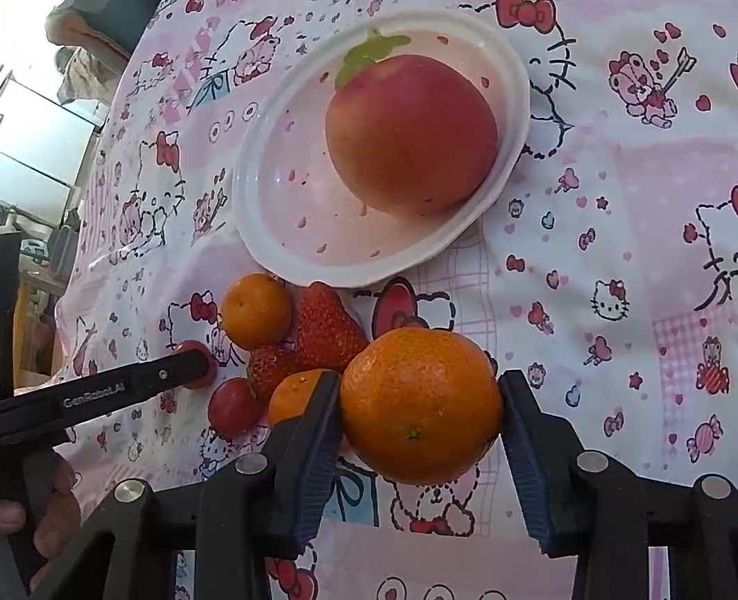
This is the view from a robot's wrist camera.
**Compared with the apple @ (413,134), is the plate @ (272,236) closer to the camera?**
No.

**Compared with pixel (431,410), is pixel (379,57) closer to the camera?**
No.

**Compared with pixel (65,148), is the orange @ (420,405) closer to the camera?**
Yes.

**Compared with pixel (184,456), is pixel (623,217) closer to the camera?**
Yes.

